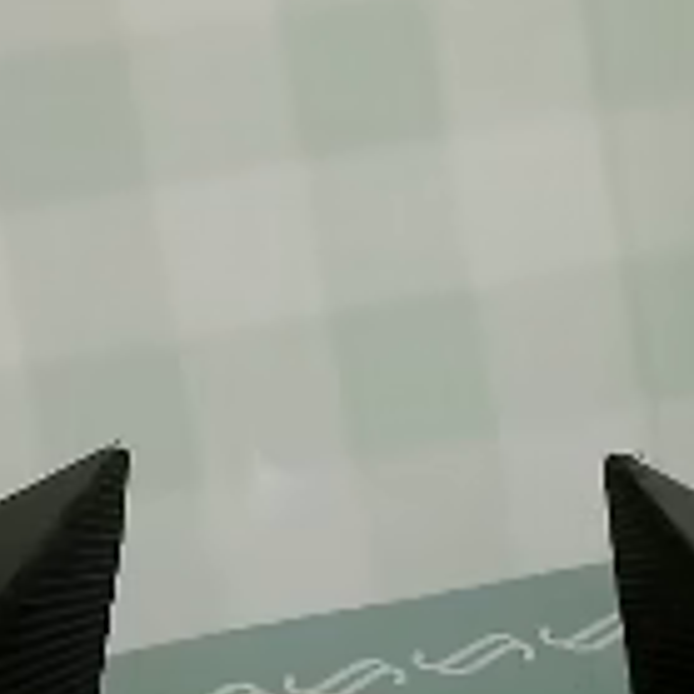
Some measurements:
<question>How far from the camera would you say the point at (386, 606) is?
A) 17.1 cm
B) 61.4 cm
C) 32.4 cm</question>
<answer>C</answer>
<question>The point at (501, 476) is how far from the camera?
A) 72.5 cm
B) 32.1 cm
C) 109.0 cm
D) 48.3 cm</question>
<answer>B</answer>
<question>If I drew a straight line from the point at (257, 456) to the point at (496, 47), how long would it be?
A) 40.0 cm
B) 71.7 cm
C) 22.3 cm
D) 12.5 cm</question>
<answer>D</answer>
<question>Can you tell how far the point at (536, 641) is from the camera?
A) 32.5 cm
B) 55.3 cm</question>
<answer>A</answer>
<question>How far back from the lens is the point at (411, 42)?
A) 31.0 cm
B) 53.4 cm</question>
<answer>A</answer>
<question>Give me the direct distance from the point at (536, 641) to the point at (386, 606).
A) 1.0 cm
B) 4.2 cm
C) 2.6 cm
D) 1.6 cm</question>
<answer>B</answer>
